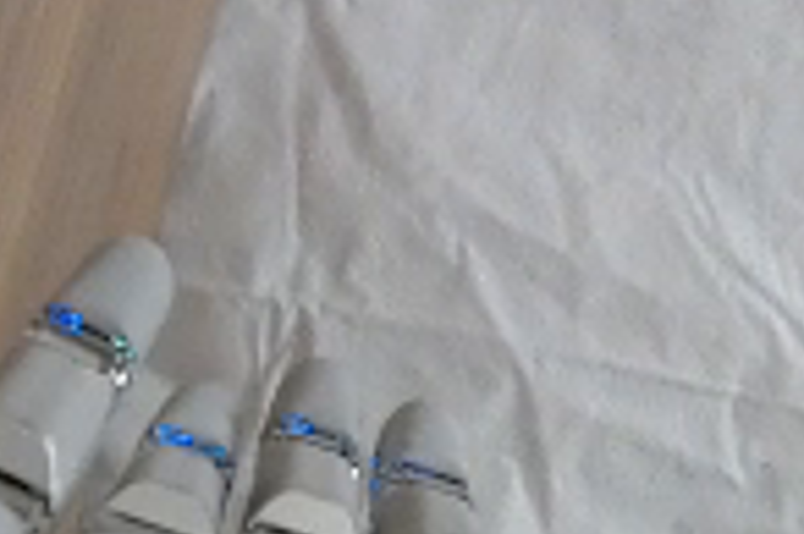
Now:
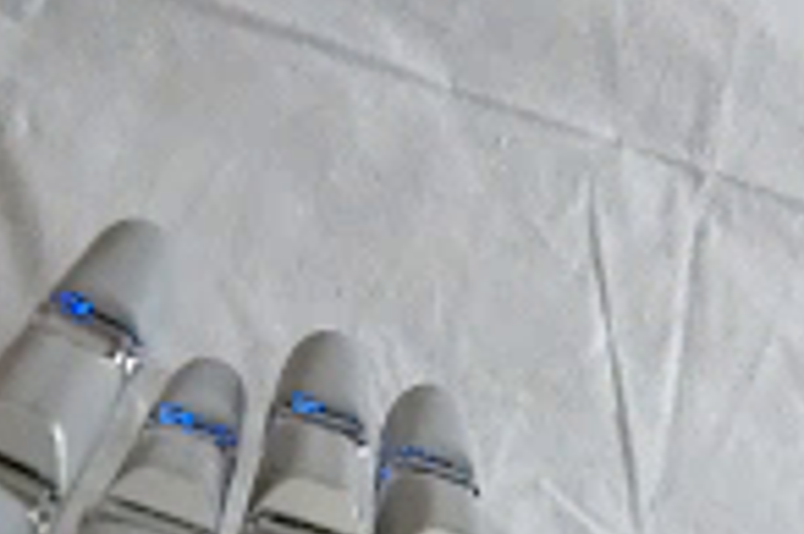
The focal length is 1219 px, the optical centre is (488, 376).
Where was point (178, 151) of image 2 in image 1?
[482, 8]
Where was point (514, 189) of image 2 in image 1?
out of view
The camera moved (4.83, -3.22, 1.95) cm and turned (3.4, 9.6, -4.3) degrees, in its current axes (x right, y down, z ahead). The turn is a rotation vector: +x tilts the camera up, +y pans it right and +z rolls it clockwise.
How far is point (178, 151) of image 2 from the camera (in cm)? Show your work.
In image 1: (482, 8)
Lens distortion: small, but non-square pixels can throw off triangulation
Estimated depth ≈ 50.9 cm
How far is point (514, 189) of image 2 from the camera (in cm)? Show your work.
In image 1: out of view, so can't triangulate
Estimated depth ≈ 54.5 cm
